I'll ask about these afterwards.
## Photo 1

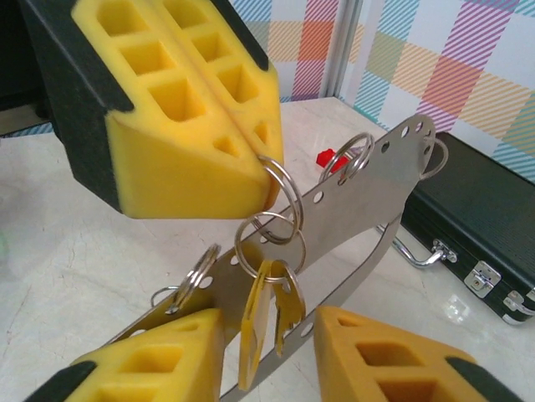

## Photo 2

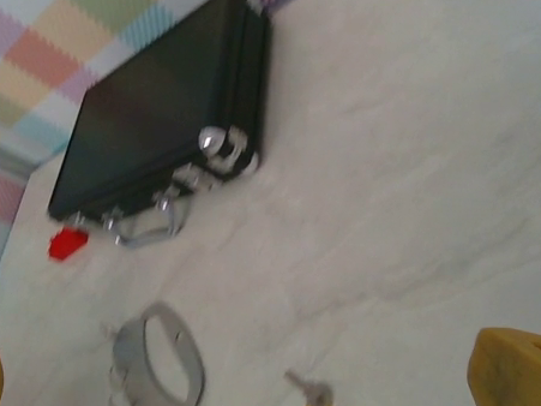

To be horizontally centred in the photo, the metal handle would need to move right.
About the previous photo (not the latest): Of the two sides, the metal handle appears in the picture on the right.
